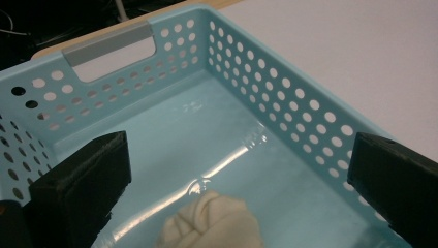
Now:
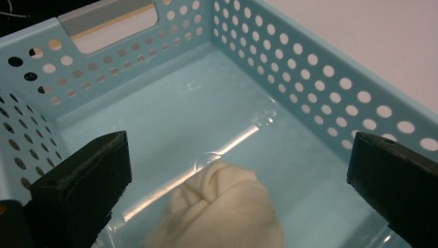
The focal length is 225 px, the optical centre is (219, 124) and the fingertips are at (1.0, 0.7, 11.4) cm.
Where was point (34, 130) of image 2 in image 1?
[32, 157]
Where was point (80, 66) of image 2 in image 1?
[79, 94]
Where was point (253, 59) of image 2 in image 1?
[245, 88]
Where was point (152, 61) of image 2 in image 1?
[149, 88]
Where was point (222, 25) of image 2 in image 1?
[216, 55]
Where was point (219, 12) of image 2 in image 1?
[214, 44]
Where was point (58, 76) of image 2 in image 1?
[58, 104]
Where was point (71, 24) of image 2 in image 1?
[74, 56]
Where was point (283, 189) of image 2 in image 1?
[271, 213]
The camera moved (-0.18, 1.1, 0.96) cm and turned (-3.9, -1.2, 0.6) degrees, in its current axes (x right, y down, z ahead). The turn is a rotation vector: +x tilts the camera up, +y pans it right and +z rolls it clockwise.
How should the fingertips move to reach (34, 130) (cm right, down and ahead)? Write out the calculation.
In image 1: (32, 157)
Lens distortion: small
Without the rotation = (32, 157) rotated by (3.9, 1.2, -0.6) degrees = (42, 143)
Shift in y = 143 - 130 = 13 px
Pixels from centre = 143 - 124 = 19 px
Depth = (focal length * move down - pixels from centre * move ahead) / shift = (225 * 1.1 - 19 * 0.96) / 13 = (247.5 - 18.24) / 13 = 229.26 / 13 = 17.6 cm
Right of the camera = (x - centre x) * depth / focal length = (34 - 219) * 17.6 / 225 = -14.5 cm
Down from the camera = (y - centre y) * depth / focal length = (130 - 124) * 17.6 / 225 = 0.5 cm
From the fingertips = (right, down, depth) - fingertips = (-14.5, 0.5, 17.6) - (1.0, 0.7, 11.4) = (-15.5, -0.2, 6.2) cm
Would the fingertips close on that exact spot? no
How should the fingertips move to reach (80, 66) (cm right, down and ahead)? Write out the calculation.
In image 1: (79, 94)
Lens distortion: small
Without the rotation = (79, 94) rotated by (3.9, 1.2, -0.6) degrees = (84, 80)
Shift in y = 80 - 66 = 14 px
Pixels from centre = 80 - 124 = -44 px
Depth = (focal length * move down - pixels from centre * move ahead) / shift = (225 * 1.1 - (-44) * 0.96) / 14 = (247.5 - (-42.24)) / 14 = 289.74 / 14 = 20.7 cm
Right of the camera = (x - centre x) * depth / focal length = (80 - 219) * 20.7 / 225 = -12.8 cm
Down from the camera = (y - centre y) * depth / focal length = (66 - 124) * 20.7 / 225 = -5.3 cm
From the fingertips = (right, down, depth) - fingertips = (-12.8, -5.3, 20.7) - (1.0, 0.7, 11.4) = (-13.8, -6.0, 9.3) cm
Would the fingertips close on that exact spot? no
